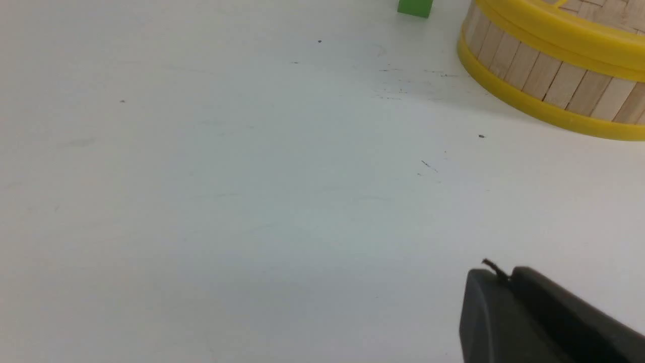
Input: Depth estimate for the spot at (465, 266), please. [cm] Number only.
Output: 25.5
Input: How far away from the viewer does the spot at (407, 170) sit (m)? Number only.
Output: 0.308
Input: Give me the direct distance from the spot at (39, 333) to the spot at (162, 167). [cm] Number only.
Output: 11.6
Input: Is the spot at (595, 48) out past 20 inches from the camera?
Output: no
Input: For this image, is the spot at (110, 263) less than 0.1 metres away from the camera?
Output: no
